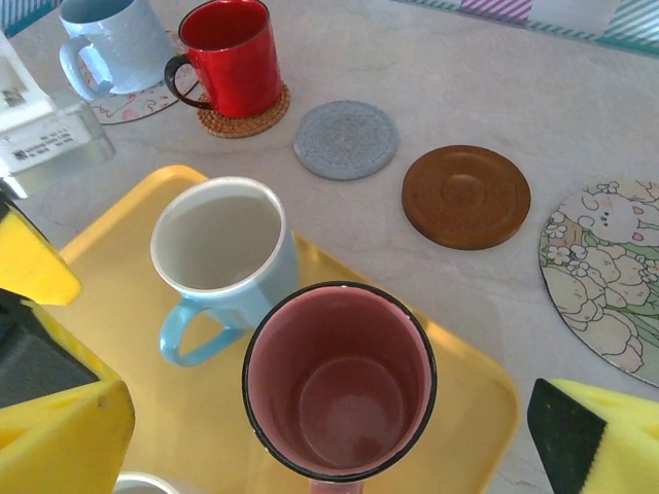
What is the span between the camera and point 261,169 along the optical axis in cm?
40.6

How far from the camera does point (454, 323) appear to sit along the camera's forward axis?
1.003 ft

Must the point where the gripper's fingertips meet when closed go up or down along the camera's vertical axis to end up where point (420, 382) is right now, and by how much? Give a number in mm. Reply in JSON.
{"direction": "down", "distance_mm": 29}

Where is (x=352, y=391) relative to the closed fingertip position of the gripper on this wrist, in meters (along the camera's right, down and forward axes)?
(0.018, 0.065, 0.188)

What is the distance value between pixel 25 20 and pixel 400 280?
743 millimetres

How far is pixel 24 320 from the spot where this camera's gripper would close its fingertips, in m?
0.11

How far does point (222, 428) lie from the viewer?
282mm

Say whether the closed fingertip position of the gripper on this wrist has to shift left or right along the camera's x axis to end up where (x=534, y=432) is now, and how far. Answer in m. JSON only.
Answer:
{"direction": "right", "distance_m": 0.047}

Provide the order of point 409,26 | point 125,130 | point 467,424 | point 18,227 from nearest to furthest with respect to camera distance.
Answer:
point 18,227 → point 467,424 → point 125,130 → point 409,26

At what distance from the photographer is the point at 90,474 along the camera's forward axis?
79 millimetres

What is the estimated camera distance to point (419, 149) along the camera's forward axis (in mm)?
398

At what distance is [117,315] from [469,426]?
0.28m

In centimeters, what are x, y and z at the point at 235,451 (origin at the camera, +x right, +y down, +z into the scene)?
(-6.1, 13.8, 27.4)

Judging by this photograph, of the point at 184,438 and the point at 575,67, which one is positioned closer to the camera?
the point at 184,438

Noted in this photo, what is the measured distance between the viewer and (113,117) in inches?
18.41

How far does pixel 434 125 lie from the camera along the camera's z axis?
1.354 feet

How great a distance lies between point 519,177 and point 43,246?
1.186ft

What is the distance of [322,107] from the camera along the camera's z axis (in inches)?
17.12

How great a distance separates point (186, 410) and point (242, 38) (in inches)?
14.69

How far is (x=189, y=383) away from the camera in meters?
0.30

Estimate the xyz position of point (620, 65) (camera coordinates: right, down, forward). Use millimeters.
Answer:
(318, -197, 431)

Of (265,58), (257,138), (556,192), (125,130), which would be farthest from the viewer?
(125,130)

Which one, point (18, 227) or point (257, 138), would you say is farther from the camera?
point (257, 138)

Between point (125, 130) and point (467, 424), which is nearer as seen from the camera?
point (467, 424)

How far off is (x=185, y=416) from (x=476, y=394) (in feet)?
0.67

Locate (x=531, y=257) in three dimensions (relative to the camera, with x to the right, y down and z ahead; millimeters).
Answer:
(169, 8, 328)

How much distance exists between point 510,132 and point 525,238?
0.406 ft
